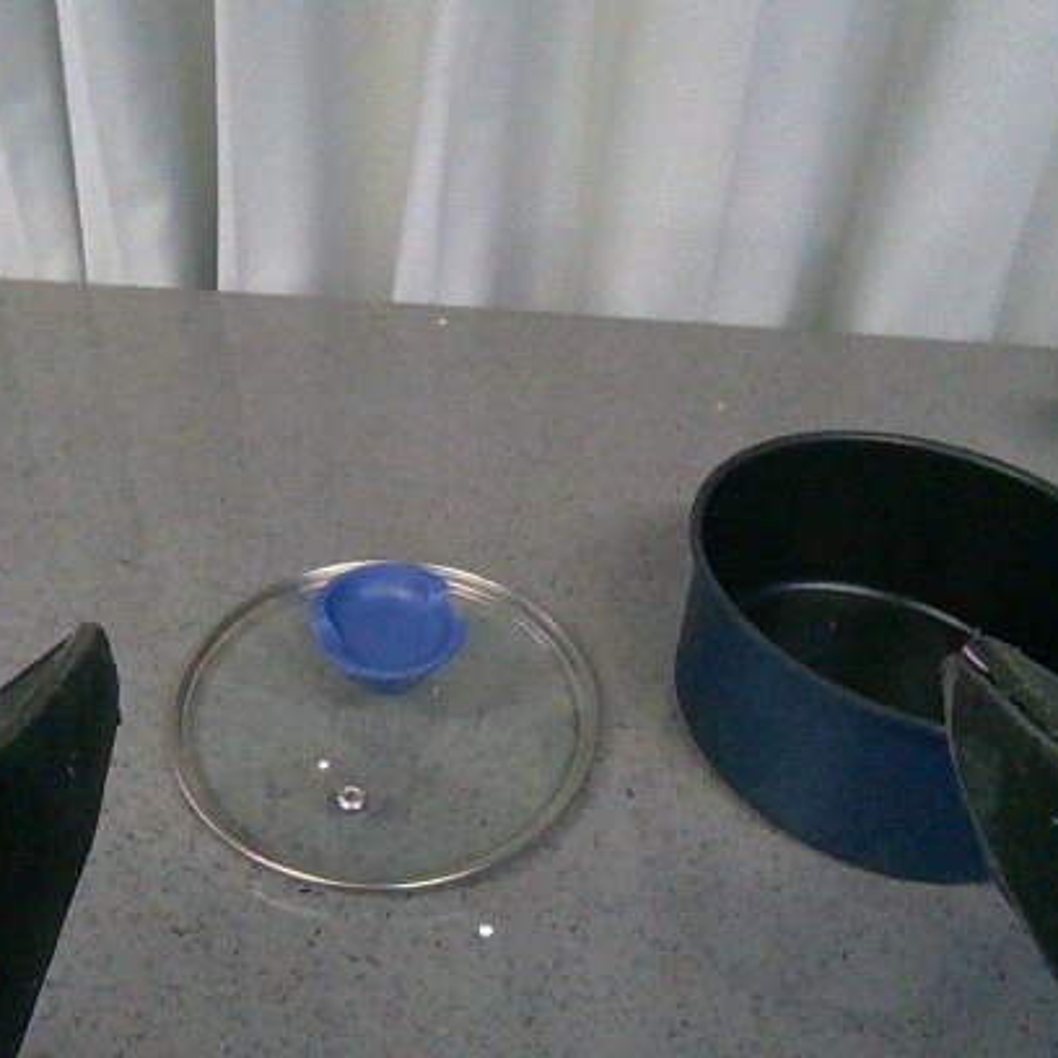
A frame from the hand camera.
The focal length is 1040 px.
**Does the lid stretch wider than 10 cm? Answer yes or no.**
Yes

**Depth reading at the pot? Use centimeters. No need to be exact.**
That's 45 cm.

